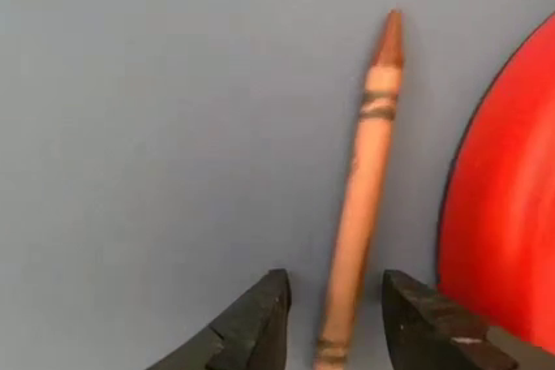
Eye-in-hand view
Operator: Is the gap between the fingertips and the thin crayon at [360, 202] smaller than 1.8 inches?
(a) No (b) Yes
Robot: b
